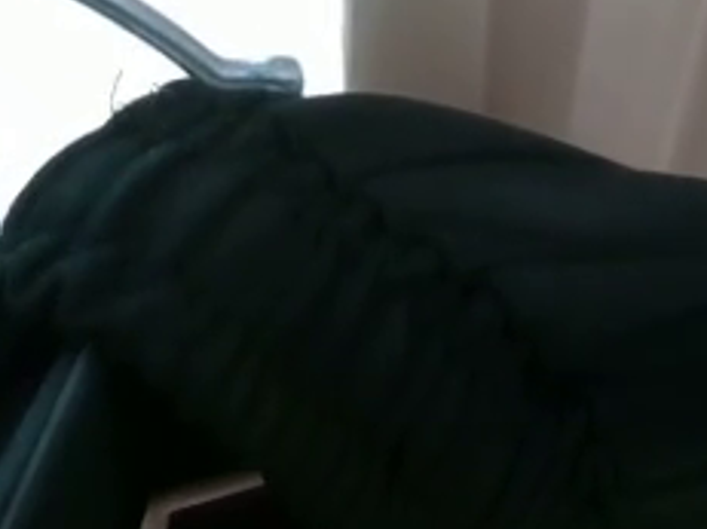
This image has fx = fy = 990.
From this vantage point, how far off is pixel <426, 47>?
Approx. 30.9in
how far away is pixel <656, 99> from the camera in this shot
Approx. 30.9in
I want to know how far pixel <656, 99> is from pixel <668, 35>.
Approx. 2.6in
